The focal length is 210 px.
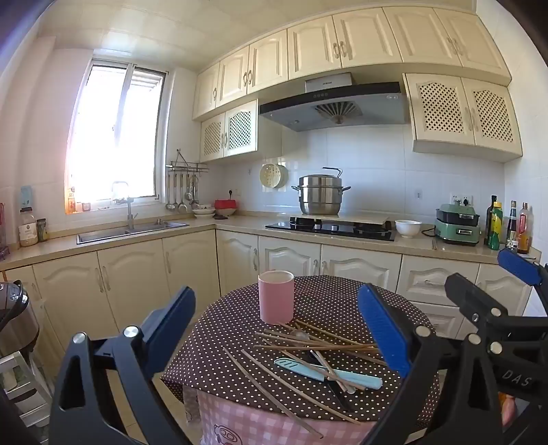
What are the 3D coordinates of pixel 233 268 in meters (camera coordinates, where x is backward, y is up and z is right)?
(-1.462, -0.280, -0.298)

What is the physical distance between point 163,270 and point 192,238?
29.7 cm

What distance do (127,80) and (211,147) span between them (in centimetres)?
114.0

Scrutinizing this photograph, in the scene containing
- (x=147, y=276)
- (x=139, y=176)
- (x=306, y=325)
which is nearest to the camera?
(x=306, y=325)

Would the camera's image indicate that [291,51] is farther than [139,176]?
No

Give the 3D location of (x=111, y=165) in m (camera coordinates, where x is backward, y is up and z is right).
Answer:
(-1.291, 0.521, -1.350)

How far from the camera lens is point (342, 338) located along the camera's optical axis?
1.263 feet

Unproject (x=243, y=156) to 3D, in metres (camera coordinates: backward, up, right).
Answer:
(-1.761, 0.632, -0.287)

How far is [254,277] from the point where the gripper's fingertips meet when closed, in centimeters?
127.0

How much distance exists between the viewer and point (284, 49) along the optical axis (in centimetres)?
111.2

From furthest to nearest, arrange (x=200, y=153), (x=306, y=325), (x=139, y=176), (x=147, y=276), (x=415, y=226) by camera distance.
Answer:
(x=200, y=153) > (x=139, y=176) > (x=147, y=276) > (x=415, y=226) > (x=306, y=325)

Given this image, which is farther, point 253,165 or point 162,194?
point 253,165

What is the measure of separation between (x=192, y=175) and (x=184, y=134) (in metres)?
0.423

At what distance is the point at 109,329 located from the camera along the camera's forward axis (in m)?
0.835

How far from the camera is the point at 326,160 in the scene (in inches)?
61.14

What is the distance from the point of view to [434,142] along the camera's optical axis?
0.842m

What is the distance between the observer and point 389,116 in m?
1.073

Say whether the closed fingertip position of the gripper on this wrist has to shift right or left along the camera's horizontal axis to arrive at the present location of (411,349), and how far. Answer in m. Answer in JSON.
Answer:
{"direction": "right", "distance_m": 0.055}

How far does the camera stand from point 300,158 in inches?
66.21

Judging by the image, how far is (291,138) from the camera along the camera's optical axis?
5.566 ft

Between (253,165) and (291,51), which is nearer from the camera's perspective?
(291,51)

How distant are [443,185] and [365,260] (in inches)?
32.91

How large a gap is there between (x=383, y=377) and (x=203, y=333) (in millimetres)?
372

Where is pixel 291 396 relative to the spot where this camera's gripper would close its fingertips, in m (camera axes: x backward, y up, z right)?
(-0.116, -0.220, 0.024)

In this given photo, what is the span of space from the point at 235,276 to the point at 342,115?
1.332 metres

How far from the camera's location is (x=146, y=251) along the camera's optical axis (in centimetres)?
107.2

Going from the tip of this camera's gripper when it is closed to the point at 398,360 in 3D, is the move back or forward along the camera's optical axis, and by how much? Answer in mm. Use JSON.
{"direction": "back", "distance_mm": 66}
